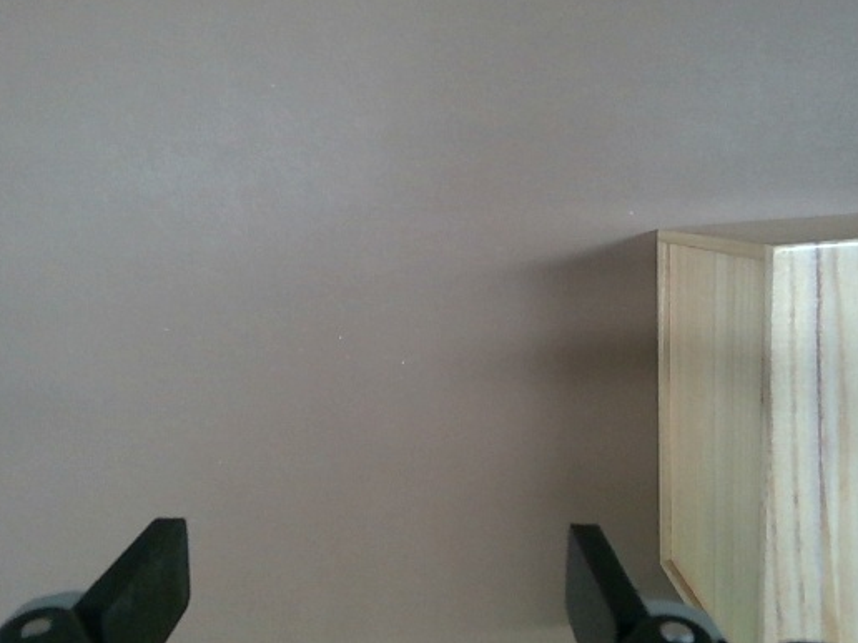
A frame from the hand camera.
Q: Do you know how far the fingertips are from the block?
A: 14.0 inches
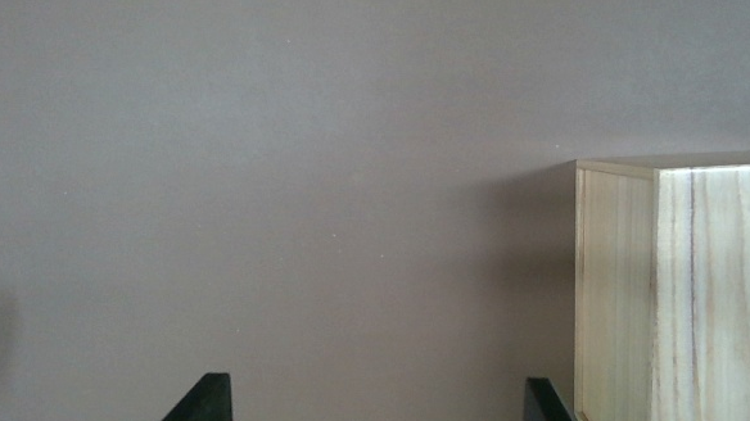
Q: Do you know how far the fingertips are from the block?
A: 15.0 inches
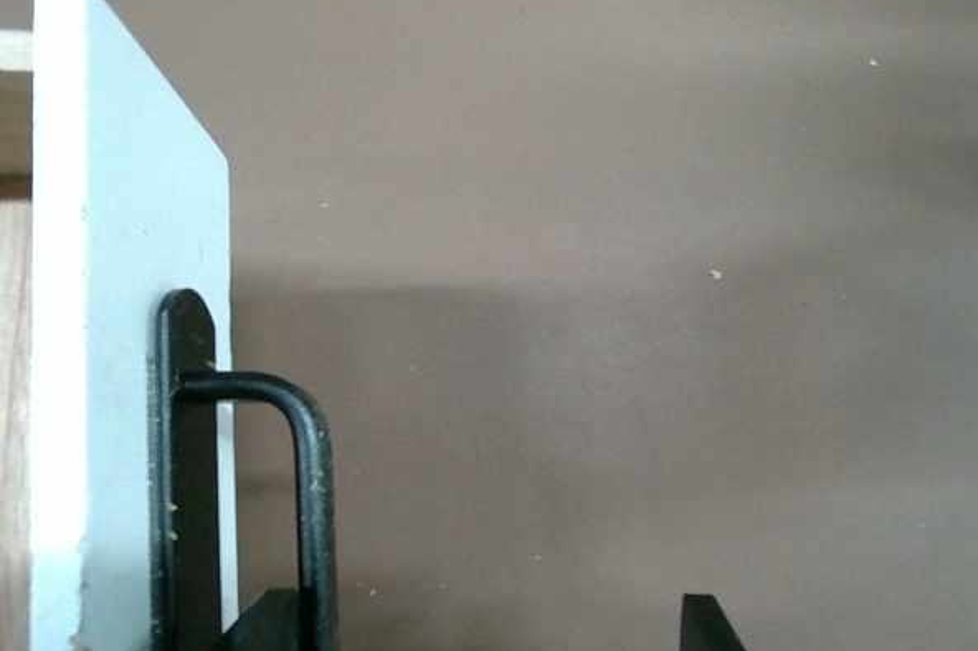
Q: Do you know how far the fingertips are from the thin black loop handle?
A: 3.7 inches
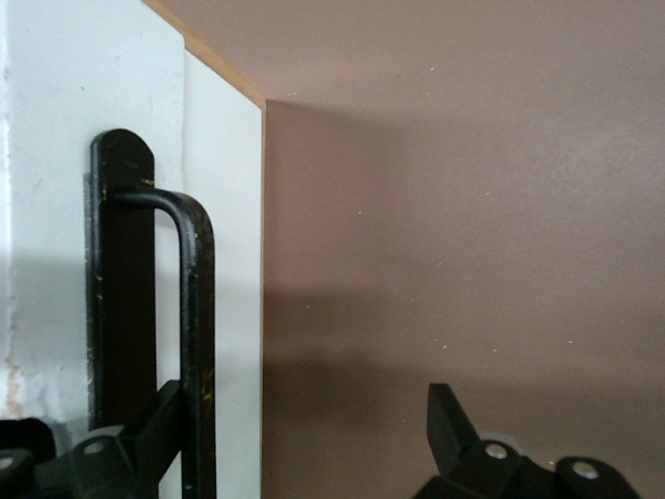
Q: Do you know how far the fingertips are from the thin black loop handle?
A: 3.6 inches
